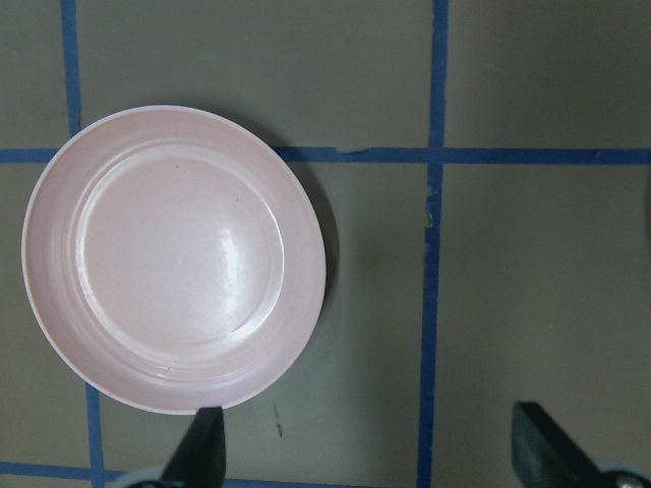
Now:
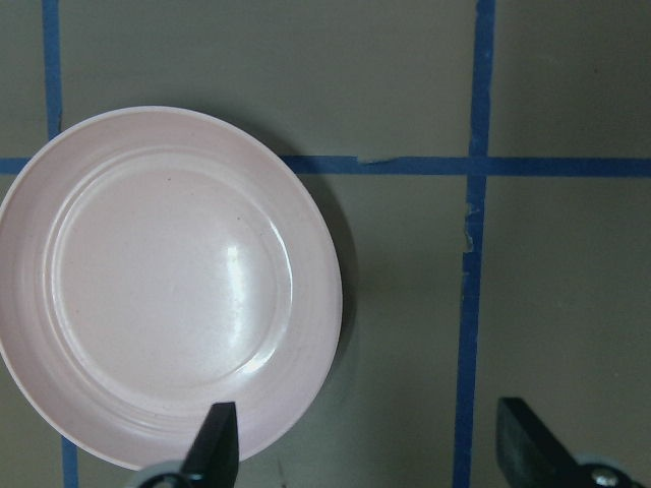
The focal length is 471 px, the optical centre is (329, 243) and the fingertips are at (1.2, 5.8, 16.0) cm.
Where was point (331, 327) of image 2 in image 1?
[316, 290]
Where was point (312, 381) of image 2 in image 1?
[301, 336]
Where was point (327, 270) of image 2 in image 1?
[312, 243]
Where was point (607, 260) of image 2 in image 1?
[542, 233]
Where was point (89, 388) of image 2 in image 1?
[110, 347]
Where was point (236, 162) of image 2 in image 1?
[235, 152]
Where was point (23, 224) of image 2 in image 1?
[52, 206]
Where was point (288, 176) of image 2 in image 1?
[279, 164]
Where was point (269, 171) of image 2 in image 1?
[262, 160]
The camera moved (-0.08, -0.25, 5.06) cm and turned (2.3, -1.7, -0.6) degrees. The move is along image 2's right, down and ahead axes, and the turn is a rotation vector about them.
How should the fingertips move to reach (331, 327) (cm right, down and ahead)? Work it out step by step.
Same point in image 1: (316, 290)
Lens distortion: small
Corrected for the turn = (316, 290) rotated by (-2.3, 1.7, 0.6) degrees = (329, 309)
Disparity in y = 309 - 327 = -18 px
Pixels from centre = 309 - 243 = 66 px
Depth = (focal length · move down - pixels from centre · move ahead) / disparity = (471 · (-0.25) - 66 · 5.06) / (-18) = (-117.75 - 333.96) / (-18) = -451.71 / (-18) = 25.1 cm
Right of the camera = (x - centre x) · depth / focal length = (331 - 329) · 25.1 / 471 = 0.1 cm
Down from the camera = (y - centre y) · depth / focal length = (327 - 243) · 25.1 / 471 = 4.5 cm
From the fingertips = (right, down, depth) - fingertips = (0.1, 4.5, 25.1) - (1.2, 5.8, 16.0) = (-1.1, -1.3, 9.1) cm
Is that point where the fingertips would close? no
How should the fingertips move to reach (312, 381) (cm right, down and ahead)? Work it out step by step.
Same point in image 1: (301, 336)
Lens distortion: small
Corrected for the turn = (301, 336) rotated by (-2.3, 1.7, 0.6) degrees = (314, 355)
Disparity in y = 355 - 381 = -26 px
Pixels from centre = 355 - 243 = 112 px
Depth = (focal length · move down - pixels from centre · move ahead) / disparity = (471 · (-0.25) - 112 · 5.06) / (-26) = (-117.75 - 566.72) / (-26) = -684.47 / (-26) = 26.3 cm
Right of the camera = (x - centre x) · depth / focal length = (312 - 329) · 26.3 / 471 = -0.9 cm
Down from the camera = (y - centre y) · depth / focal length = (381 - 243) · 26.3 / 471 = 7.7 cm
From the fingertips = (right, down, depth) - fingertips = (-0.9, 7.7, 26.3) - (1.2, 5.8, 16.0) = (-2.1, 1.9, 10.3) cm
Is that point where the fingertips would close? no
